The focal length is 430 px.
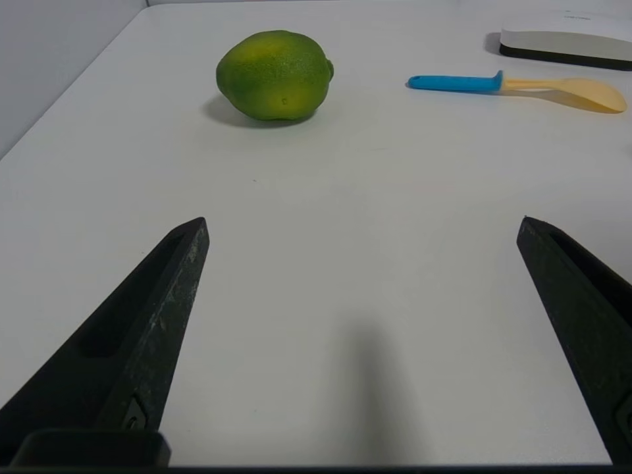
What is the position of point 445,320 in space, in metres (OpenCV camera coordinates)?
(0.066, 0.042, 0.214)

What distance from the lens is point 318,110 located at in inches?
13.98

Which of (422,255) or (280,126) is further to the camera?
(280,126)

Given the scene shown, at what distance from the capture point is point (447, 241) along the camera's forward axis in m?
0.250

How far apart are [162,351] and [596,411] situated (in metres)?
0.090

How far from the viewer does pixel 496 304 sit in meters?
0.219

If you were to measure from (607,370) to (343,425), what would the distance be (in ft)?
0.402

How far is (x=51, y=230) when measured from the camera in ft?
0.896

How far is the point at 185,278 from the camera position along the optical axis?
10.4cm

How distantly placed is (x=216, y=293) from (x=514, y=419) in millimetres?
156

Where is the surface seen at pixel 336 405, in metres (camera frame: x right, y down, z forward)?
(0.009, 0.075, 0.188)

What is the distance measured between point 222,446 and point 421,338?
0.103 m

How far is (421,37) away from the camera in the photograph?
17.67 inches

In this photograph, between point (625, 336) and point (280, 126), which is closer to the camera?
point (625, 336)

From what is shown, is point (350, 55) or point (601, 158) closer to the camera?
point (601, 158)

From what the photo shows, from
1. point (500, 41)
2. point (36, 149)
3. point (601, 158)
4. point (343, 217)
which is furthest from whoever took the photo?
point (500, 41)

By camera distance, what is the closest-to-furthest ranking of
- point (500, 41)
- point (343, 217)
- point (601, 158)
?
point (343, 217)
point (601, 158)
point (500, 41)

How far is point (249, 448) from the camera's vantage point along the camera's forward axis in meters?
0.177

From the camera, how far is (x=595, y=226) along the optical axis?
25.2 centimetres

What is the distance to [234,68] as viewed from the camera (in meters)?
0.305

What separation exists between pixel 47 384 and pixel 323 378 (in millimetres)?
142

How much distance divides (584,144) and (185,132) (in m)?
0.306

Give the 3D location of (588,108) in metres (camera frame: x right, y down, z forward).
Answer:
(0.224, -0.105, 0.340)
